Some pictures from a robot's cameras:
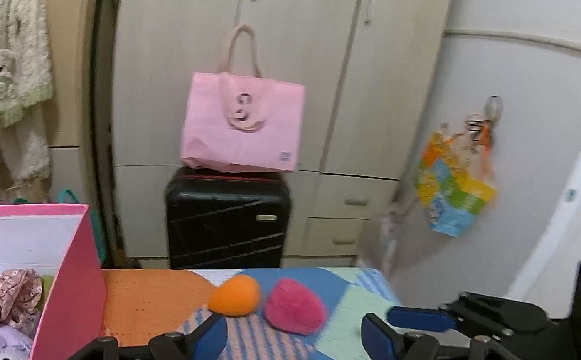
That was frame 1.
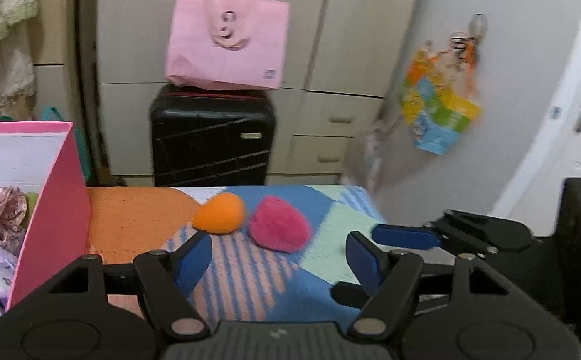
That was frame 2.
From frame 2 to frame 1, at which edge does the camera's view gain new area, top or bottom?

Top.

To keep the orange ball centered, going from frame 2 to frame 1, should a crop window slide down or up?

Down.

